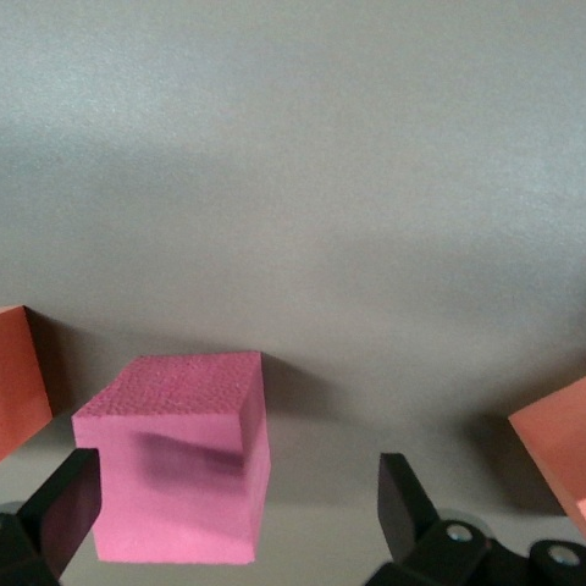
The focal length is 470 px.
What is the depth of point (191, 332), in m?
0.215
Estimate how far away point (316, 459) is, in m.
0.222
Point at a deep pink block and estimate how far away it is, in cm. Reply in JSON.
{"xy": [177, 426], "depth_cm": 15.9}
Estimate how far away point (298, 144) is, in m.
0.191
